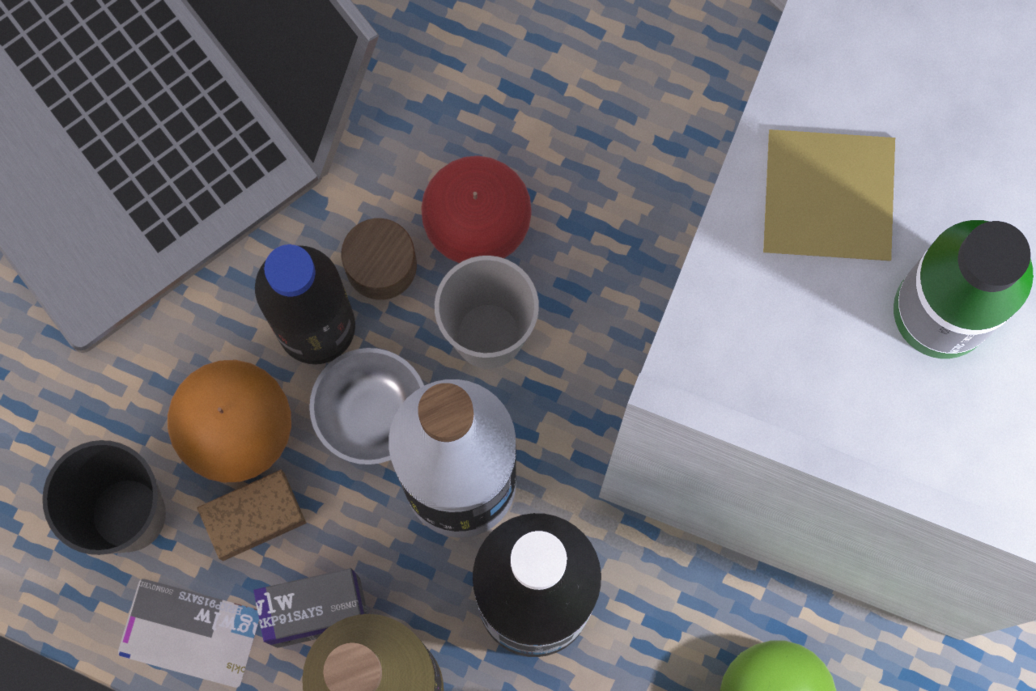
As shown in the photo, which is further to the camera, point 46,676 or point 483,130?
point 46,676

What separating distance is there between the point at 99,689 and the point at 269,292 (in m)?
0.842

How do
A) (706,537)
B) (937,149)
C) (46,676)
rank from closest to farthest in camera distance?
(937,149), (706,537), (46,676)

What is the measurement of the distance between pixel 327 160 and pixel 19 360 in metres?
0.255

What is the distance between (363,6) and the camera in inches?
58.24

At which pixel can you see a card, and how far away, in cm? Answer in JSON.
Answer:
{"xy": [189, 633], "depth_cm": 139.1}

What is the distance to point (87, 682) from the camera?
2007 mm

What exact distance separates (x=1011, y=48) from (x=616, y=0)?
1.506 ft

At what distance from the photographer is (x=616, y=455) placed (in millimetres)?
1209

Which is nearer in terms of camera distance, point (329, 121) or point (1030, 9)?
point (1030, 9)

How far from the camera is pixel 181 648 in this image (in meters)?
1.389

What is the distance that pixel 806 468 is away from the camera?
1027mm

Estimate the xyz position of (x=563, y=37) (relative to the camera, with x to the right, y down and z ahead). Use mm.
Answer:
(33, -220, 1475)

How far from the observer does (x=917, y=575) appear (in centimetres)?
119.9

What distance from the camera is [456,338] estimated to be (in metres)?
1.414

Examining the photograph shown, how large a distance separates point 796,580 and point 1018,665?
0.521 ft

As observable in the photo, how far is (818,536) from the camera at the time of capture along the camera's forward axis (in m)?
1.201

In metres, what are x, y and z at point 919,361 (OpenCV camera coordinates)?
(0.202, 0.008, 1.038)
